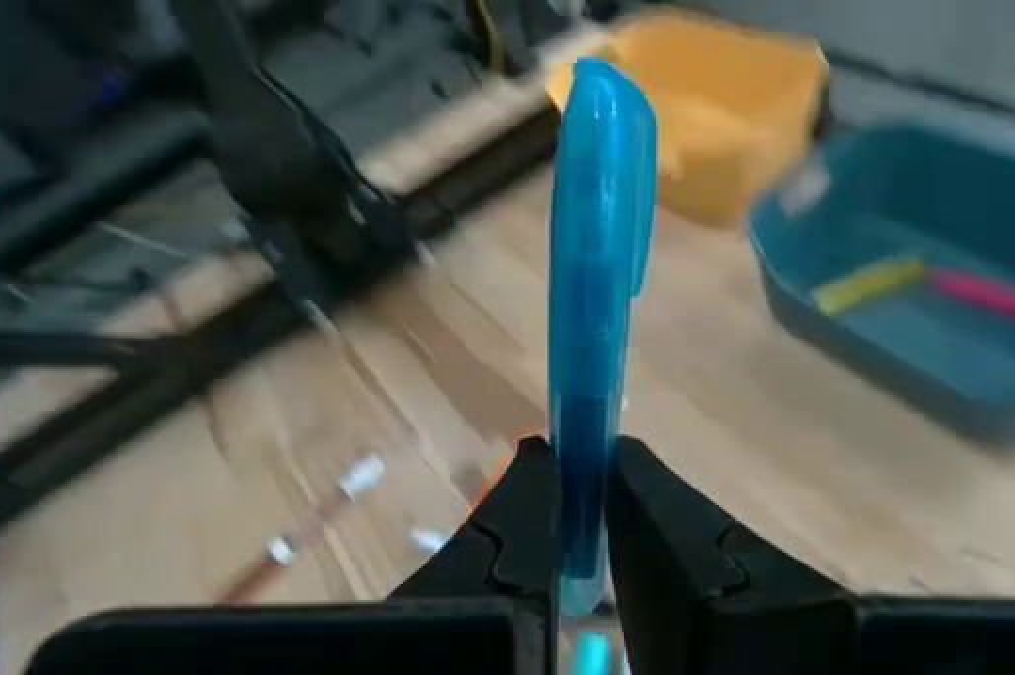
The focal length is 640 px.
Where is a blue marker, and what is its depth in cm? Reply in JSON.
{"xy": [603, 178], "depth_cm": 9.0}
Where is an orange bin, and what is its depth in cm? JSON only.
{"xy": [731, 79], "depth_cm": 55.6}
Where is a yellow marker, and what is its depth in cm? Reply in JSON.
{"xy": [897, 273], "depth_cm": 42.5}
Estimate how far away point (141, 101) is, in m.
0.797
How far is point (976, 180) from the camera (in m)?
0.393
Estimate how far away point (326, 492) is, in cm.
44.7
